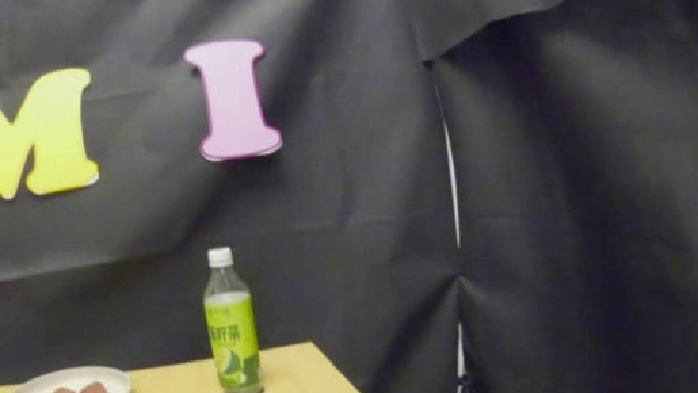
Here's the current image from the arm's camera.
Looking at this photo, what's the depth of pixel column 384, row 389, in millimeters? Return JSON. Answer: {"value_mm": 889}
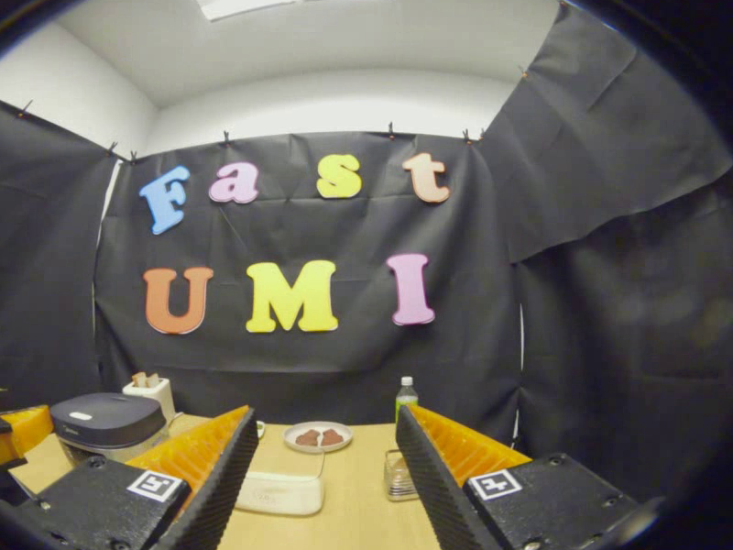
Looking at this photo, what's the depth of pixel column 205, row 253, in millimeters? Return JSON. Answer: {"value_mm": 1088}
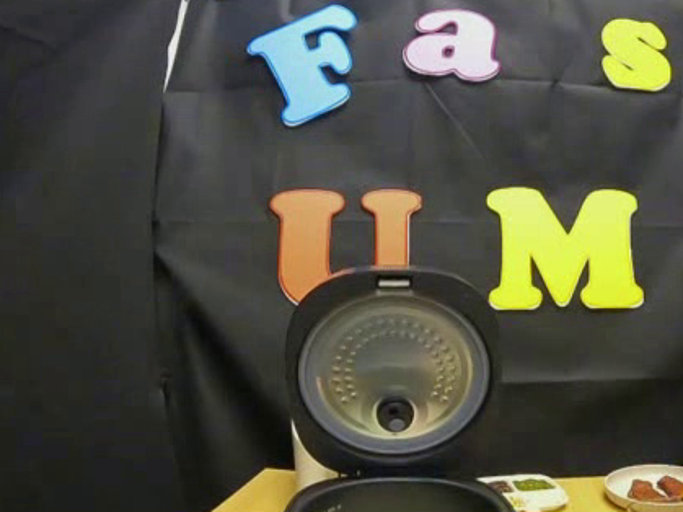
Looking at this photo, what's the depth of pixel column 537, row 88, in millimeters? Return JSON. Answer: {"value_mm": 1055}
